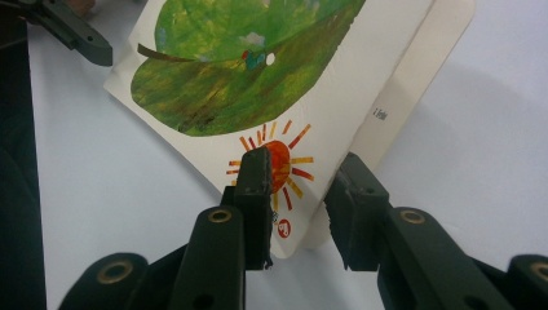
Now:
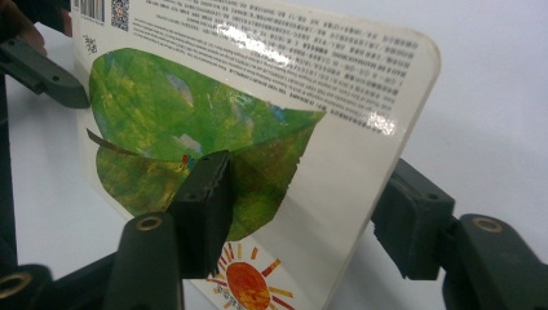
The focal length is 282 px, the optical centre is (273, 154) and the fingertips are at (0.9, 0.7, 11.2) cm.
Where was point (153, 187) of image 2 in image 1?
[199, 88]
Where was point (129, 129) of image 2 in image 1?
[194, 39]
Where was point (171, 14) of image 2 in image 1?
out of view
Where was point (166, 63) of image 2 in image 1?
out of view
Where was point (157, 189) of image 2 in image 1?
[203, 89]
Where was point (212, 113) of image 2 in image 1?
[284, 7]
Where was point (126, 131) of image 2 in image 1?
[188, 41]
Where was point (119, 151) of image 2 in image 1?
[171, 60]
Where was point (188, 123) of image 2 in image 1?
[258, 22]
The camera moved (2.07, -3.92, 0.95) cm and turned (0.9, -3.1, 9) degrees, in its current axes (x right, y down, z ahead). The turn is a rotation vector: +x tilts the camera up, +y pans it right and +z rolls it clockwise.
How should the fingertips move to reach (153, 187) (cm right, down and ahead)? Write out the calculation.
Match in image 1: (199, 88)
Lens distortion: small
Without the rotation = (199, 88) rotated by (-0.9, 3.1, -9) degrees = (206, 104)
Parallax in y = 104 - 187 = -83 px
Pixels from centre = 104 - 154 = -50 px
Depth = (focal length × move down - pixels from centre × move ahead) / parallax = (282 × (-3.92) - (-50) × 0.95) / (-83) = (-1105.44 - (-47.5)) / (-83) = -1057.94 / (-83) = 12.7 cm
Right of the camera = (x - centre x) × depth / focal length = (153 - 273) × 12.7 / 282 = -5.4 cm
Down from the camera = (y - centre y) × depth / focal length = (187 - 154) × 12.7 / 282 = 1.5 cm
From the fingertips = (right, down, depth) - fingertips = (-5.4, 1.5, 12.7) - (0.9, 0.7, 11.2) = (-6.3, 0.8, 1.5) cm
If I closed now, would that point be between the fingertips? no
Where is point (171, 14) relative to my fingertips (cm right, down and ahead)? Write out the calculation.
Match in image 1: out of view, so can't triangulate
Estimated depth ≈ 9.4 cm
Right of the camera = (x - centre x) × depth / focal length = (171 - 273) × 9.4 / 282 = -3.4 cm
Down from the camera = (y - centre y) × depth / focal length = (14 - 154) × 9.4 / 282 = -4.7 cm
From the fingertips = (right, down, depth) - fingertips = (-3.4, -4.7, 9.4) - (0.9, 0.7, 11.2) = (-4.3, -5.4, -1.8) cm
If I closed now, would that point be between the fingertips? no
